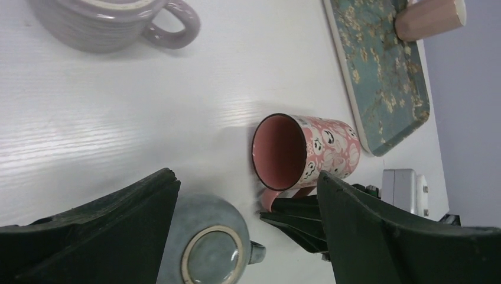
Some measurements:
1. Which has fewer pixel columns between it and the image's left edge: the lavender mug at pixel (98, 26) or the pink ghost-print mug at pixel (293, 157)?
The lavender mug
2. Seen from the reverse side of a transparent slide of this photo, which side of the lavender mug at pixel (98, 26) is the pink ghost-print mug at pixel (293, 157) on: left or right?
Left
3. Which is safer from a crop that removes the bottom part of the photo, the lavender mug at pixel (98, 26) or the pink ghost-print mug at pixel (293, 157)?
The lavender mug
